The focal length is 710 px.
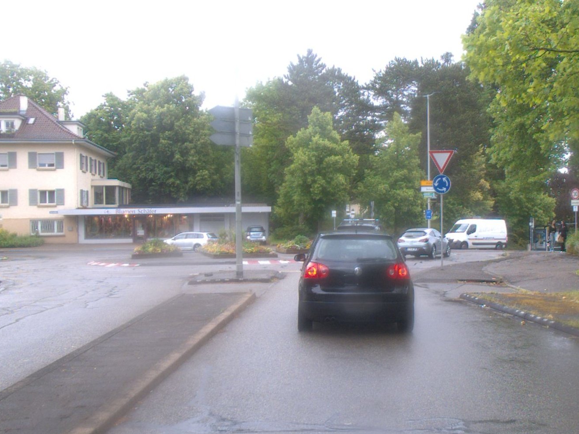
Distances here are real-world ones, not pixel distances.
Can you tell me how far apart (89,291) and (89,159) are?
54261 mm

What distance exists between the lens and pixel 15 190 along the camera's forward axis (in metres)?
65.8

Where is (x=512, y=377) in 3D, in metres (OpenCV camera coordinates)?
(2.32, 1.59, 7.25)

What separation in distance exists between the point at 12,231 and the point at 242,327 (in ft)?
196

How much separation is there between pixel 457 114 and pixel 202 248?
35.0m

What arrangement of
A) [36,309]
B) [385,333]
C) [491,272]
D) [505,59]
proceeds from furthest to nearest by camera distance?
1. [491,272]
2. [36,309]
3. [505,59]
4. [385,333]

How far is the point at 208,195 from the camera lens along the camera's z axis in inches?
3172

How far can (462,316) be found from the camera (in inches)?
477

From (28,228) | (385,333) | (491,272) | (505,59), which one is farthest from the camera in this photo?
(28,228)

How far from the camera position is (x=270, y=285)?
61.5 ft

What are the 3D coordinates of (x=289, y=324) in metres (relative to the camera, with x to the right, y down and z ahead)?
(0.00, 1.59, 11.03)

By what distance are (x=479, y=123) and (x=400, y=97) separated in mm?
10041

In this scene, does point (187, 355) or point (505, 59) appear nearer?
point (187, 355)

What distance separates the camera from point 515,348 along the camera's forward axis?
896 cm

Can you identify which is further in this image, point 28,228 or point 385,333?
point 28,228

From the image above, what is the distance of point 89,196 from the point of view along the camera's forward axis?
7051cm

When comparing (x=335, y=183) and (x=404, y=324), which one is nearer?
(x=404, y=324)

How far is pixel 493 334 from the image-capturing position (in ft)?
33.0

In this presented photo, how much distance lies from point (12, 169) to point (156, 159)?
1718 centimetres

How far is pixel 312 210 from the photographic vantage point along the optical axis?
191 ft

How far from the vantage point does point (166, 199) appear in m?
80.4

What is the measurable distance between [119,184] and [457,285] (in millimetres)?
58096

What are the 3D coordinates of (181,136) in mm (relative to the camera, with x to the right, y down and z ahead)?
(-12015, -8527, 79922)
